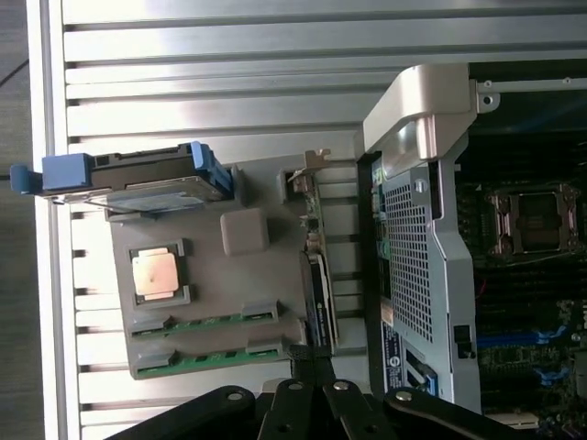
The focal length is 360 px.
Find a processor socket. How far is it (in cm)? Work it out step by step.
Location: (535, 215)
Edges: (532, 186), (536, 253)
Span in the image = √((536 - 532)² + (253 - 186)²) = 67 px
Actual span ≈ 6.9 cm
Depth = focal length · actual span / span in the image = 360 · 6.9 / 67 = 37.1 cm
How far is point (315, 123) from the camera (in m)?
0.386
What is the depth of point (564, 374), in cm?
36.0
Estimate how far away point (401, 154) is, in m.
0.278
